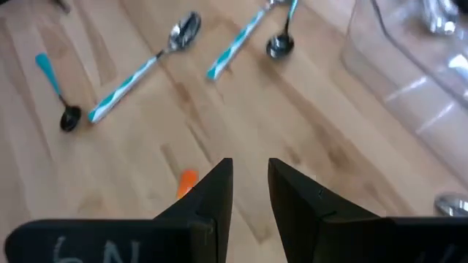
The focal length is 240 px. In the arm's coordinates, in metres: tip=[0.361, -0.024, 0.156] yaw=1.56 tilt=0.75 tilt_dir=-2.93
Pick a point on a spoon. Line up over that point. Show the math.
Spoon: at (184, 31)
Going straight down, the gripper lands at: (272, 198)
Gap right in the image ≈ -0.105 m
Gap up in the image ≈ 0.218 m
Image right, in the arm's axes = (cos(yaw), sin(yaw)) = (cos(1.56), sin(1.56)) = (0.011, 1.000)
Image up, in the arm's axes = (-sin(yaw), cos(yaw)) = (-1.000, 0.011)
Move = gap right * image right + gap up * image up = -0.105 * (0.011, 1.000) + 0.218 * (-1.000, 0.011) = (-0.219, -0.103) m
Goal = tip + move = (0.361, -0.024) + (-0.219, -0.103) = (0.142, -0.127) m
Distance to move = sqrt((-0.219)^2 + (-0.103)^2) = 0.242 m
Lined up before the move (within 0.02 m)? 0.242 >= 0.02, so no
